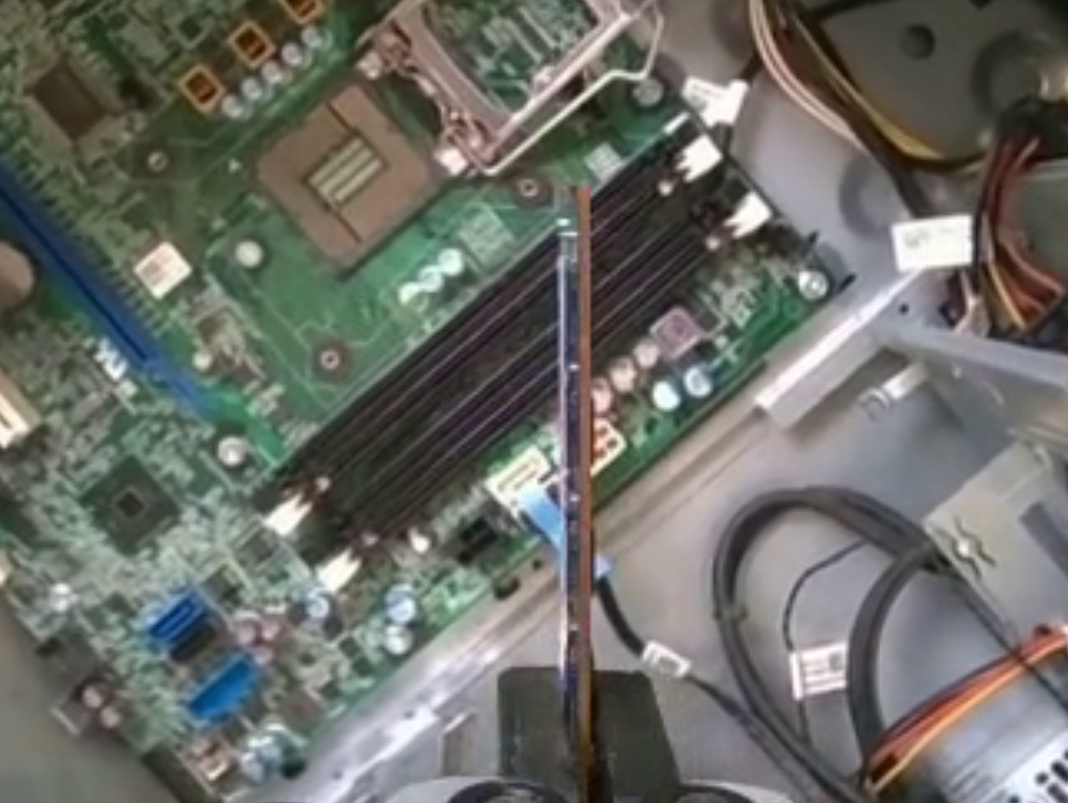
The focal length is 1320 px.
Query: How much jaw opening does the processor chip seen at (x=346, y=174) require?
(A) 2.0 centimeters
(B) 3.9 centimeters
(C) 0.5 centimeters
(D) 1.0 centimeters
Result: (B) 3.9 centimeters
